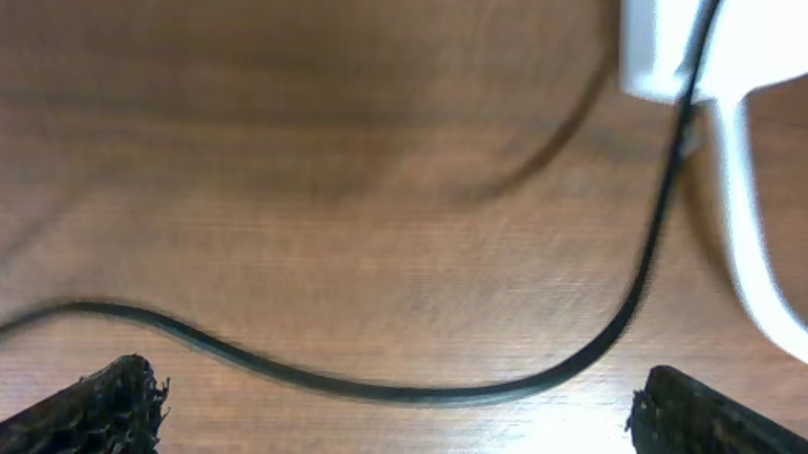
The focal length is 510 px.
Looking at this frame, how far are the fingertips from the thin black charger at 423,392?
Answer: 10.6 cm
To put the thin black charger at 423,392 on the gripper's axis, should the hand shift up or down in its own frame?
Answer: down
